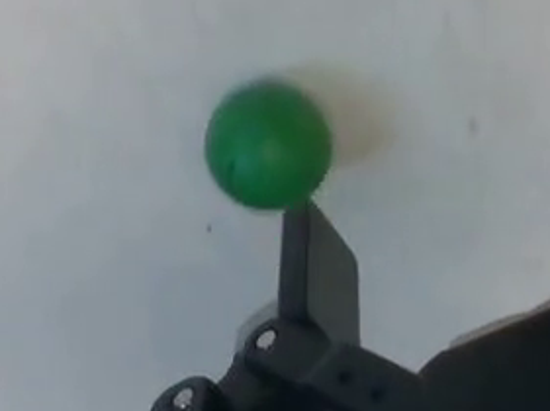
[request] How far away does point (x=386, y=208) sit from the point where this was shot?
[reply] 44.4 cm.
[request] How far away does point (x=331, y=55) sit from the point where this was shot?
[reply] 40.7 cm.
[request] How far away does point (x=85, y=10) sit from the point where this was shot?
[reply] 41.1 cm.
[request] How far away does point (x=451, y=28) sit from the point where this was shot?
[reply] 39.3 cm.
